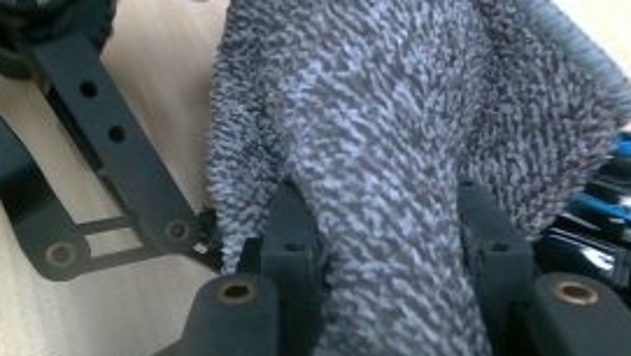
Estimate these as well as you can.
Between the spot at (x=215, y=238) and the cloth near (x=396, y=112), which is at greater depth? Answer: the spot at (x=215, y=238)
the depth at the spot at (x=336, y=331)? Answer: about 2.7 inches
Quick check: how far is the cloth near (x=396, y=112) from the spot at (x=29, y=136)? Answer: about 6.0 inches
